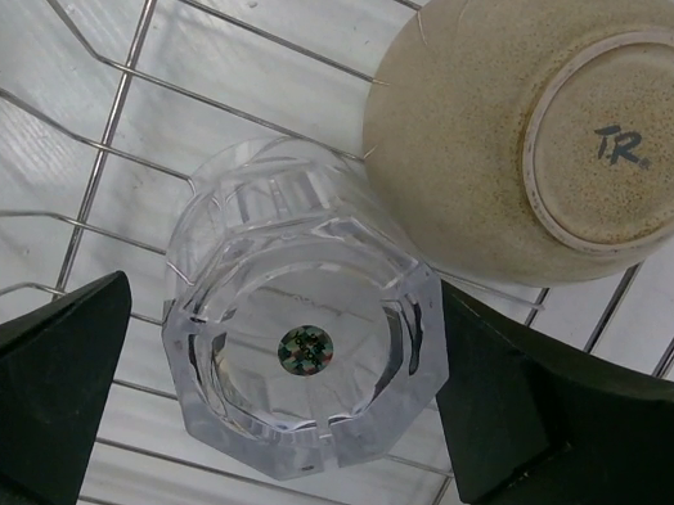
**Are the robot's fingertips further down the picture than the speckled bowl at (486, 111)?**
yes

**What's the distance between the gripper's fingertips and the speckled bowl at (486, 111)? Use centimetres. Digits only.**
7.8

